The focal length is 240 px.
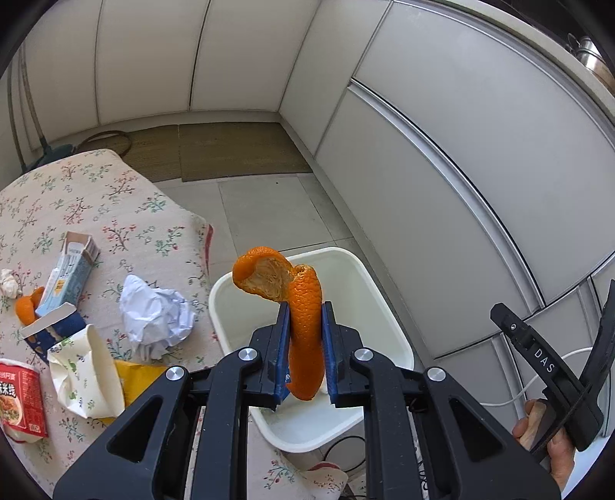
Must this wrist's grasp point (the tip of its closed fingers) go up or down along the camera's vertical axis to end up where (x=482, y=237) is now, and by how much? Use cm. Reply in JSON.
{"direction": "up", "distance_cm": 6.0}

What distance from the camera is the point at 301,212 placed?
74.8cm

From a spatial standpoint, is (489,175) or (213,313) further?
(489,175)

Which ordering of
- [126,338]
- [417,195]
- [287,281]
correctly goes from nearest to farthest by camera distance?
[287,281]
[126,338]
[417,195]

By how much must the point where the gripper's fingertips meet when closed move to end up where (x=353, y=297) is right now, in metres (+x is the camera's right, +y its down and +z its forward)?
(0.073, 0.037, 0.232)

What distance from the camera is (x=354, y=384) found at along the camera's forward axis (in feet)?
0.22

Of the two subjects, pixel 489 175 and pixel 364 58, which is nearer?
pixel 489 175

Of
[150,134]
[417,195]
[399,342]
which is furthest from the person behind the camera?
[150,134]

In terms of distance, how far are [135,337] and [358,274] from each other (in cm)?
29.6

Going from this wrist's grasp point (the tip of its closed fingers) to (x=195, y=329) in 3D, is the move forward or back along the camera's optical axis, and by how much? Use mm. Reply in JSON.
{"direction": "forward", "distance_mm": 92}

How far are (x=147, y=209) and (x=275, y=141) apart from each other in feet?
2.54

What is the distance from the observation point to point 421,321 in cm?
51.5

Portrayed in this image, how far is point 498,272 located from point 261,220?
0.61 m

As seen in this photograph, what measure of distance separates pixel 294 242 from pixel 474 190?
1.586 feet

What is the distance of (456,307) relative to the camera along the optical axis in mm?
426

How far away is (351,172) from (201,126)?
0.69 meters

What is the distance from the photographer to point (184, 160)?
2.334ft

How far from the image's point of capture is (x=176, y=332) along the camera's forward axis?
19.7cm

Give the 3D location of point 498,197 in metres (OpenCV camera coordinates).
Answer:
(0.340, -0.097, 0.311)

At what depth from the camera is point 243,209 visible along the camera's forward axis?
0.68m

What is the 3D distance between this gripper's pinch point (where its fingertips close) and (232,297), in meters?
0.18

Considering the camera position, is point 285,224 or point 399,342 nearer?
point 399,342

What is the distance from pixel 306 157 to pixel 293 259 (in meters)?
0.71

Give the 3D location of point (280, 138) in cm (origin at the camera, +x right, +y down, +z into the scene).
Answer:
(-11.9, -50.3, 96.6)

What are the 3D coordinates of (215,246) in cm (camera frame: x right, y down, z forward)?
(-23.6, -1.2, 58.2)

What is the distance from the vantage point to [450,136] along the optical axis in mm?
366

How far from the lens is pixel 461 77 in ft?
0.96
